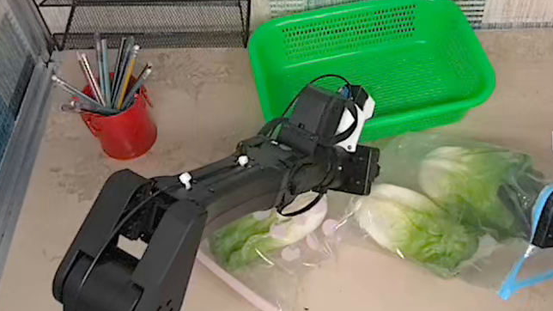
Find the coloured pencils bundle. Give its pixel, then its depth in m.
(122, 86), 1.023 m
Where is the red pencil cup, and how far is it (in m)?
(128, 133), 1.060 m
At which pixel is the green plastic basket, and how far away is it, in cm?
(412, 58), 119.0 cm
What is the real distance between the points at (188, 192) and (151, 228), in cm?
4.4
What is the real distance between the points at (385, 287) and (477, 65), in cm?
38.5
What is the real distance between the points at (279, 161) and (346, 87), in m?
0.212
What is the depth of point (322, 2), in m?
1.213
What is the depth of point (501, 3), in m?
1.227
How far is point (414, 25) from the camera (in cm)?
119.2
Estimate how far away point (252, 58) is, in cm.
108.5
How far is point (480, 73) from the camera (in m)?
1.058
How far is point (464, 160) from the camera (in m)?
0.889
